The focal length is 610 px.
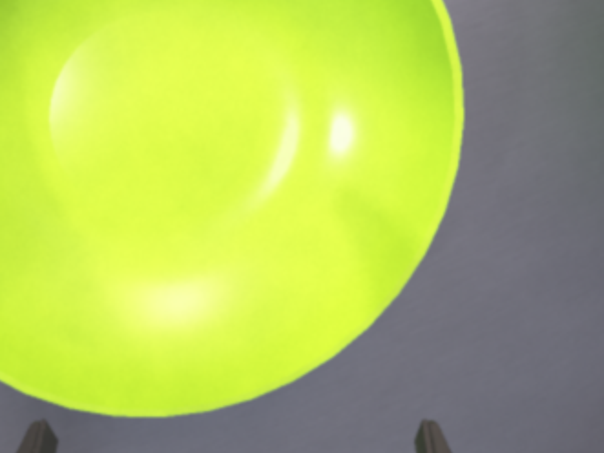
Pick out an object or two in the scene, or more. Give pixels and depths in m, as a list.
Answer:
- bowl (156, 117): 0.193 m

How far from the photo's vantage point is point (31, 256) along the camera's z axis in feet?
0.618

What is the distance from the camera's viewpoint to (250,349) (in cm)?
20.5

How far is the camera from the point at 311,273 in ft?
0.695

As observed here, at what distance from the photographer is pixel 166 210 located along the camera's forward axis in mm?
207

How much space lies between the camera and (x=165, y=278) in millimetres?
210
